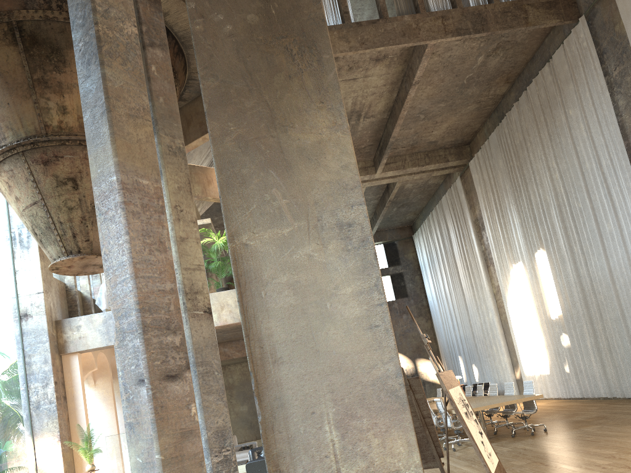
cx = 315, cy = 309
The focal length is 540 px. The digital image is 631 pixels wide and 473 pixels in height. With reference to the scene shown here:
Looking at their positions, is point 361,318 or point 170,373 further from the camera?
point 361,318

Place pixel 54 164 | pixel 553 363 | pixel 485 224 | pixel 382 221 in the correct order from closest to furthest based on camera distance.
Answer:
pixel 54 164 < pixel 553 363 < pixel 485 224 < pixel 382 221

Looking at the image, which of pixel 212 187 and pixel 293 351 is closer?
pixel 293 351

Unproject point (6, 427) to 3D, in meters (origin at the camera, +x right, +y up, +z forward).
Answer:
(-23.89, -9.13, 41.87)

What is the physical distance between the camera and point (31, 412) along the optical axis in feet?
33.9

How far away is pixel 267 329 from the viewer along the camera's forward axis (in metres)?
3.97

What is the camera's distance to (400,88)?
1484cm

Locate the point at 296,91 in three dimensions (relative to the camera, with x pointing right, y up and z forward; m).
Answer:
(-0.15, 1.73, 4.30)

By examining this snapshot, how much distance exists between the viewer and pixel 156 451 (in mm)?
3056

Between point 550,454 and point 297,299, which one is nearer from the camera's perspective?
point 297,299

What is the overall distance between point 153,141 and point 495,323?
1804cm

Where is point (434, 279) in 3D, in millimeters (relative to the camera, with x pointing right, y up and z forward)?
(5722, 1437, 26123)

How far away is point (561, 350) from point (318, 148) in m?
13.7

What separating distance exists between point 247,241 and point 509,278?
51.5 ft

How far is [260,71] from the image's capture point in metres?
4.31

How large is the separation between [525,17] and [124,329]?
42.2ft

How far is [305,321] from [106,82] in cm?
204

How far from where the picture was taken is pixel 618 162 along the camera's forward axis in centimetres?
1185

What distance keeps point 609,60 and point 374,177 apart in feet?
29.2

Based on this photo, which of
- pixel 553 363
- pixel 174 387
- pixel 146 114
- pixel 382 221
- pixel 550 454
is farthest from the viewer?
pixel 382 221

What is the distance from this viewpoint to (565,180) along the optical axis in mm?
13906

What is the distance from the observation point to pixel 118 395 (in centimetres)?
1380

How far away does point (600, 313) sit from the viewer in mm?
13515
